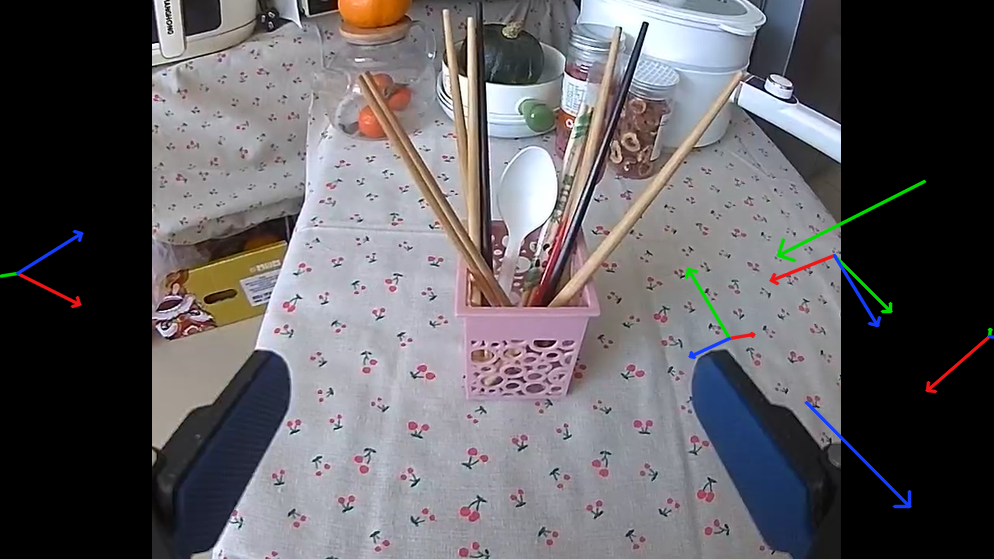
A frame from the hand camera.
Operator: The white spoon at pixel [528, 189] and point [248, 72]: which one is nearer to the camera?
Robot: the white spoon at pixel [528, 189]
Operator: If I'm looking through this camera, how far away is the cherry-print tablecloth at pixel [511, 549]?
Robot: about 9.9 inches
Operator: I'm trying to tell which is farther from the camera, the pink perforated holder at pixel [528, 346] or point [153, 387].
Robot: point [153, 387]
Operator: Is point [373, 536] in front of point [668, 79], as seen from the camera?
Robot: yes
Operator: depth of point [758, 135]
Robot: about 23.0 inches
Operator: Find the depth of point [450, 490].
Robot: about 10.9 inches
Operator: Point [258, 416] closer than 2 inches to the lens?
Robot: no
